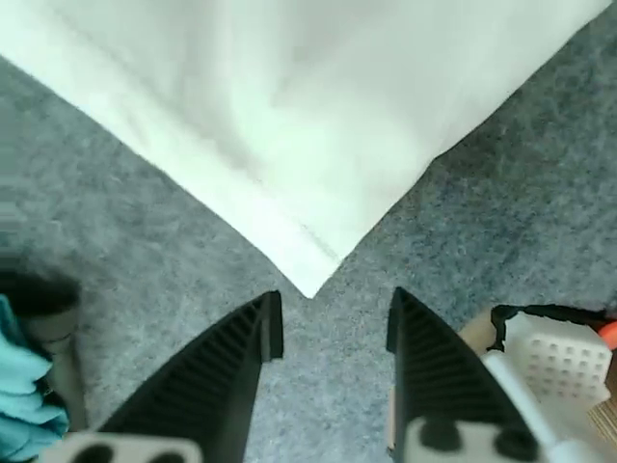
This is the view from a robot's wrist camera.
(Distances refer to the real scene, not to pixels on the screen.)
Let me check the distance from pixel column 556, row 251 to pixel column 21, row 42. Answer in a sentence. Measured in 3D, the distance from pixel column 556, row 251 to pixel column 21, row 42 is 22.8 cm.
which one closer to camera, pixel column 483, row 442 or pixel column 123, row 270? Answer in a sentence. Measured from the camera, the closer of pixel column 483, row 442 and pixel column 123, row 270 is pixel column 483, row 442.
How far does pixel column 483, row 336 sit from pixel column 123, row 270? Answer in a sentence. Measured in 3D, the distance from pixel column 123, row 270 to pixel column 483, row 336 is 18.0 cm.
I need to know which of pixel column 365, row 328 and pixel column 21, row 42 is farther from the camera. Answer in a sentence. Between pixel column 365, row 328 and pixel column 21, row 42, the greater distance from the camera belongs to pixel column 365, row 328.
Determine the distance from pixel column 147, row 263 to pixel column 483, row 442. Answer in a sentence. From pixel column 147, row 263 to pixel column 483, row 442 it is 14.2 cm.
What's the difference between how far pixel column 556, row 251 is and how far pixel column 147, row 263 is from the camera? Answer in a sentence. With pixel column 147, row 263 set to zero depth, pixel column 556, row 251 sits at 3.1 cm.
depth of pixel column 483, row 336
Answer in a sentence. The picture puts pixel column 483, row 336 at a depth of 23.0 cm.
